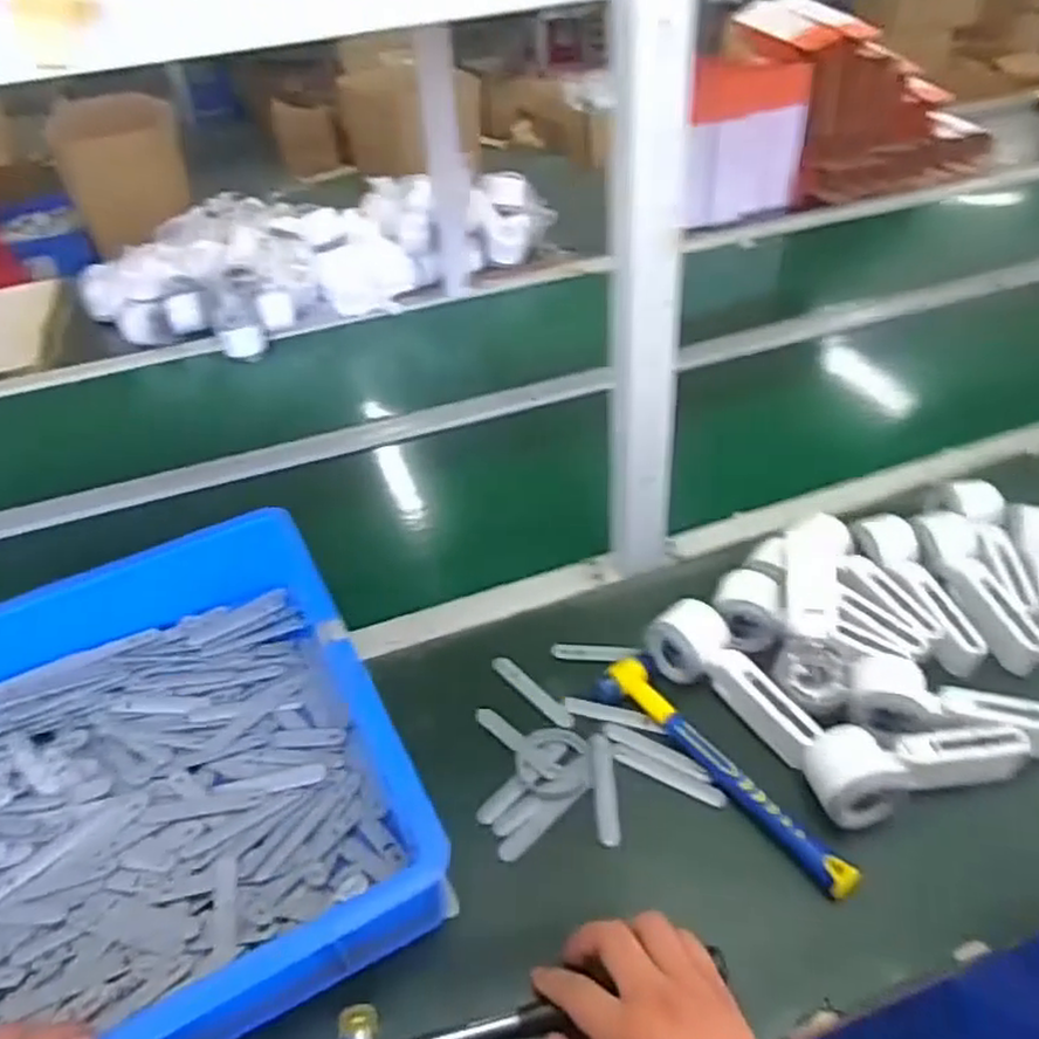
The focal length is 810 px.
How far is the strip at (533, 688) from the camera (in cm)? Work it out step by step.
Edge pixels: (493, 660), (573, 726)
Real size parallel to the image plane: about 9.3 cm
Apparent size = sqrt((573 - 493)^2 + (726 - 660)^2) = 104 px
Depth = focal length * real size / apparent size = 810 * 9.3 / 104 = 72.4 cm
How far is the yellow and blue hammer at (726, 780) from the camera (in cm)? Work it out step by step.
Edge pixels: (608, 669), (847, 896)
Real size parallel to the image plane: about 26.1 cm
Apparent size = sqrt((847 - 608)^2 + (896 - 669)^2) = 330 px
Depth = focal length * real size / apparent size = 810 * 26.1 / 330 = 64.1 cm
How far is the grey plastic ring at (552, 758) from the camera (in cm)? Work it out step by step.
Edge pixels: (515, 762), (589, 762)
Real size parallel to the image plane: about 6.0 cm
Apparent size = 589 - 515 = 74 px
Depth = focal length * real size / apparent size = 810 * 6.0 / 74 = 65.7 cm
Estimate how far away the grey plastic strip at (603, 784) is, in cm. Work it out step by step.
Edge pixels: (600, 733), (609, 848)
Real size parallel to the image plane: about 9.2 cm
Apparent size = sqrt((609 - 600)^2 + (848 - 733)^2) = 115 px
Depth = focal length * real size / apparent size = 810 * 9.2 / 115 = 64.8 cm
